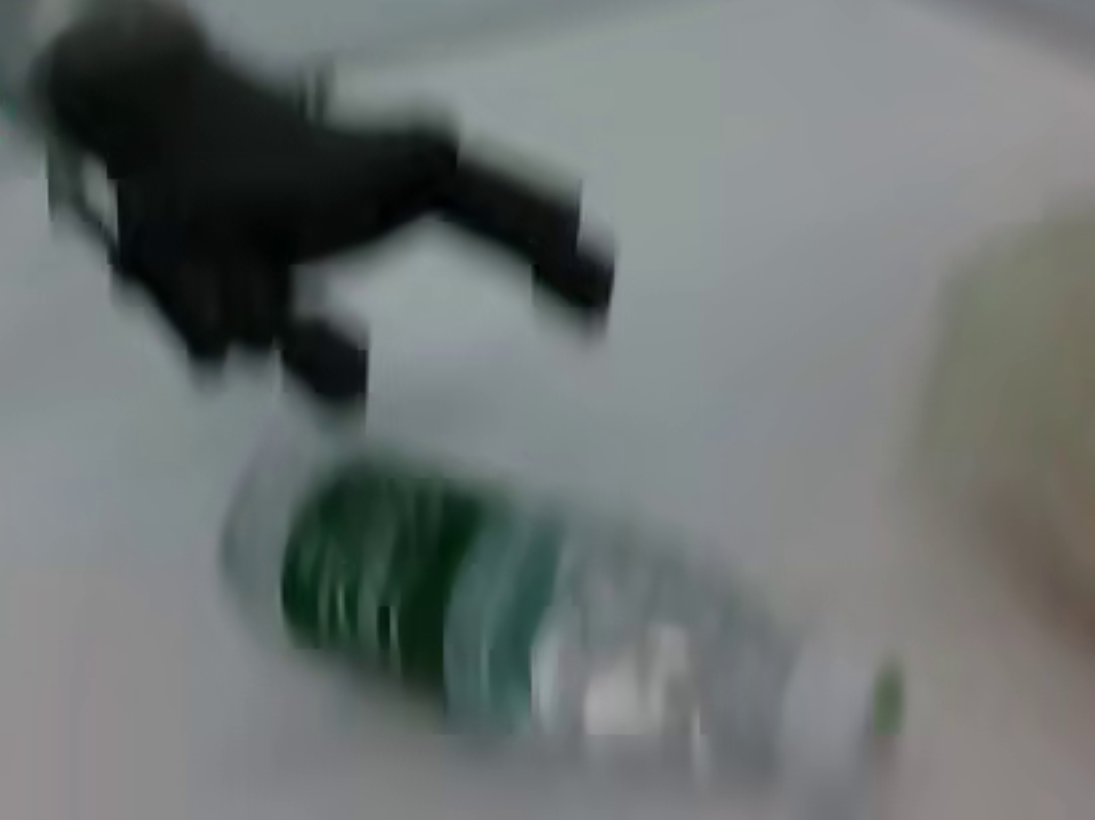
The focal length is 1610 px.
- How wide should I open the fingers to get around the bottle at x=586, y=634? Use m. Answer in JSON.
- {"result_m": 0.053}
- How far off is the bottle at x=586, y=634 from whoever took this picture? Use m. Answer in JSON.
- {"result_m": 0.371}
